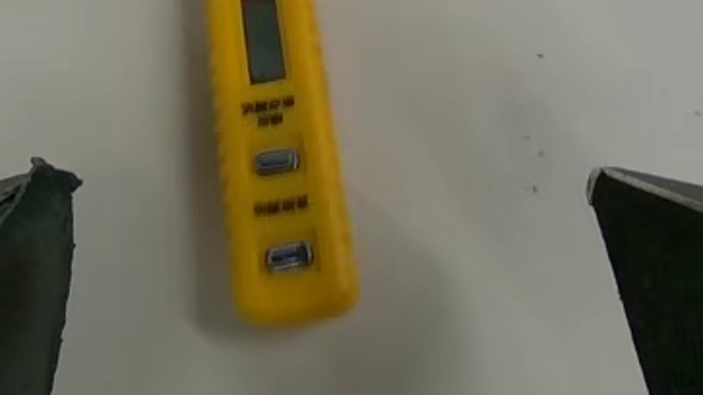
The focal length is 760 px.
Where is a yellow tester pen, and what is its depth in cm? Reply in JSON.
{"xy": [291, 254], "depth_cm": 10.8}
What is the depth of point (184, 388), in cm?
10.7
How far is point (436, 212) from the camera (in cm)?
11.9
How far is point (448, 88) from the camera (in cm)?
12.5
